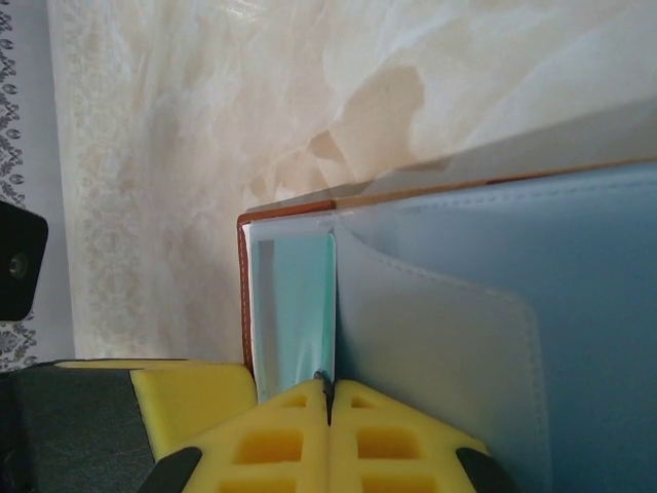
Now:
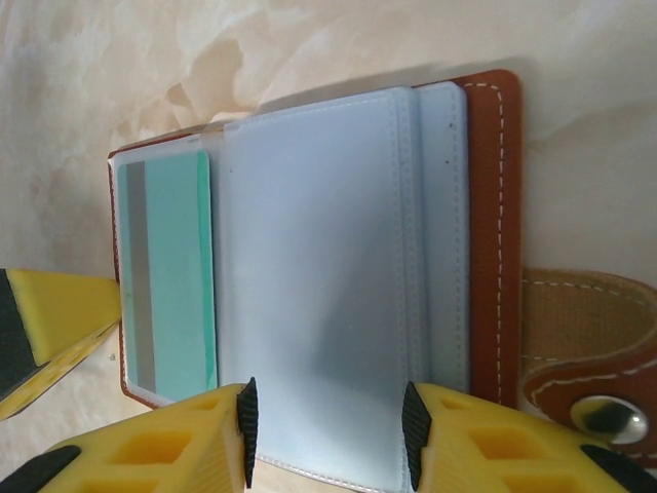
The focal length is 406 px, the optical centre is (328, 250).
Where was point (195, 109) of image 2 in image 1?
[349, 164]
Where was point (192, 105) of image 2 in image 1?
[345, 158]
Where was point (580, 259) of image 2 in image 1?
out of view
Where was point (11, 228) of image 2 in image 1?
[149, 279]
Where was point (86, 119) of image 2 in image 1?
[217, 173]
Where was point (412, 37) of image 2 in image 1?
out of view
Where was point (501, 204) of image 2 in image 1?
out of view
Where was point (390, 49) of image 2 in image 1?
out of view
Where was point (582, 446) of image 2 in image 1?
on the gripper
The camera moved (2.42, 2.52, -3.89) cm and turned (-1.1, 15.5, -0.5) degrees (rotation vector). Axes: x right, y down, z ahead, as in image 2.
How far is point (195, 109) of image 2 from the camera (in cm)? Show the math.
Same point in image 1: (349, 164)
Lens distortion: small
Without the rotation = (349, 164) rotated by (1.1, -15.5, 0.5) degrees = (238, 153)
Disparity in y = 153 - 109 = 44 px
Pixels from centre = 153 - 250 = -97 px
Depth = (focal length * move down - pixels from centre * move ahead) / disparity = (406 * 2.52 - (-97) * (-3.89)) / 44 = (1023.12 - 377.33) / 44 = 645.79 / 44 = 14.7 cm
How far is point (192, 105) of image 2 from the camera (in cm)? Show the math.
Same point in image 1: (345, 158)
Lens distortion: small
Without the rotation = (345, 158) rotated by (1.1, -15.5, 0.5) degrees = (234, 147)
Disparity in x = 234 - 192 = 42 px
Pixels from centre = 234 - 328 = -94 px
Depth = (focal length * move right - pixels from centre * move ahead) / disparity = (406 * 2.42 - (-94) * (-3.89)) / 42 = (982.52 - 365.66) / 42 = 616.86 / 42 = 14.7 cm
